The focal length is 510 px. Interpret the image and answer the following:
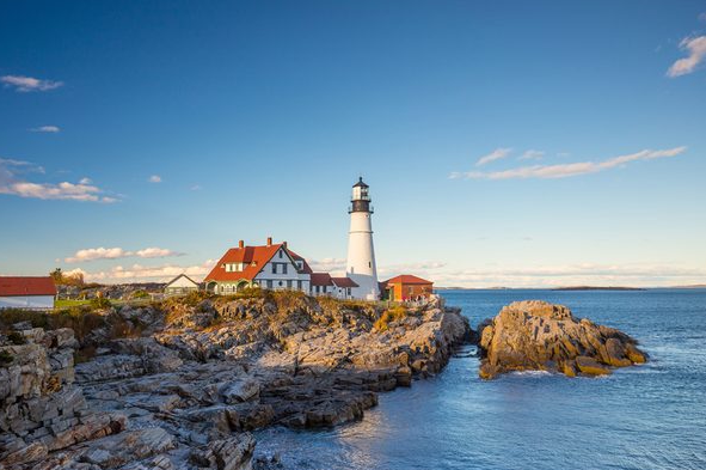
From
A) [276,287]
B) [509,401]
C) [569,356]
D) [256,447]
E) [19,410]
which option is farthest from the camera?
[276,287]

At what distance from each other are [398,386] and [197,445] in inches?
697

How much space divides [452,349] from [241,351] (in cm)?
2238

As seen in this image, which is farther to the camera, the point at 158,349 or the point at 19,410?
the point at 158,349

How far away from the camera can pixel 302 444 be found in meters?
21.3

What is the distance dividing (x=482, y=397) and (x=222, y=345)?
60.2 ft

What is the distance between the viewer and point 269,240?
58.7 metres

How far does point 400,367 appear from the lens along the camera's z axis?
1400 inches

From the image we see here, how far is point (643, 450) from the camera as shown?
2113 cm

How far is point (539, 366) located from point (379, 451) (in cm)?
2192

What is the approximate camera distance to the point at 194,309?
4240cm

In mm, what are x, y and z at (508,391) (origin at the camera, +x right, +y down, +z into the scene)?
(9750, 9870, 31996)

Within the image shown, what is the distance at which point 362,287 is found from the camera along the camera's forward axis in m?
61.6

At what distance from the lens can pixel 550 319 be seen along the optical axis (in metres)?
43.3

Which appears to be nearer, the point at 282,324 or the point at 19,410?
the point at 19,410

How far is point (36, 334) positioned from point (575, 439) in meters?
22.8

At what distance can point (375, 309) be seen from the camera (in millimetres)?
52702

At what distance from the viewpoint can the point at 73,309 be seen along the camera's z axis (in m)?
34.8

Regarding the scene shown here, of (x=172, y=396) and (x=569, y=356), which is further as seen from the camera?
(x=569, y=356)

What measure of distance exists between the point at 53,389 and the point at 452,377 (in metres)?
26.8

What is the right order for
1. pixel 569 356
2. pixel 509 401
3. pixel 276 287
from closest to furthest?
pixel 509 401 < pixel 569 356 < pixel 276 287

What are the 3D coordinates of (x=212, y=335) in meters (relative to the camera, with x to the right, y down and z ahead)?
(-10.47, 7.50, 37.59)

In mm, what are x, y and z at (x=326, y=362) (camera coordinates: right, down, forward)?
(-1839, 8964, 35424)
